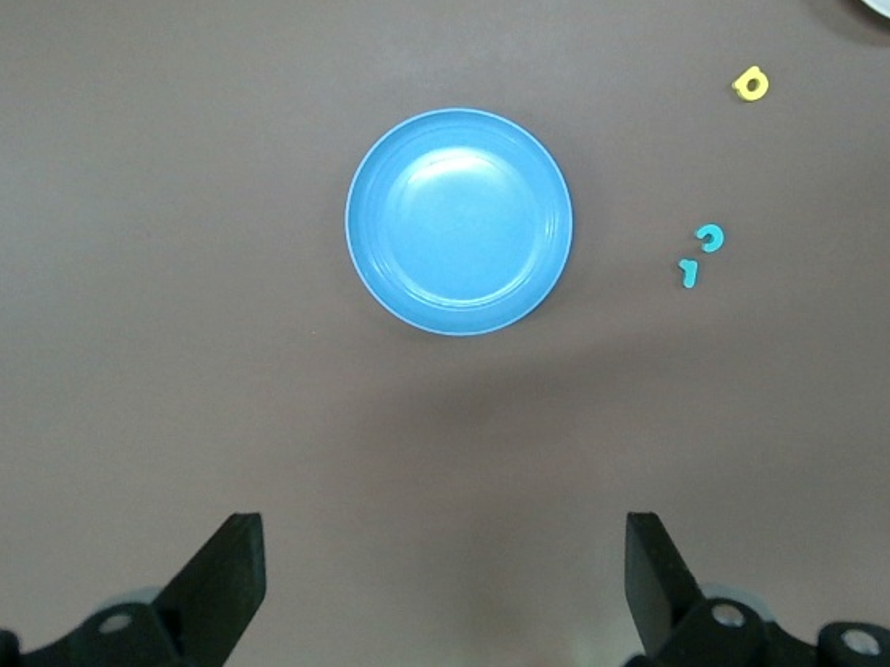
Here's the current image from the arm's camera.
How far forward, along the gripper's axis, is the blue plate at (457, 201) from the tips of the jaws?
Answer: Approximately 39.5 centimeters.
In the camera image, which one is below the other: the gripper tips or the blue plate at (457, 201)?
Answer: The gripper tips.
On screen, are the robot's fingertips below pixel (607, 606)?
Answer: No.
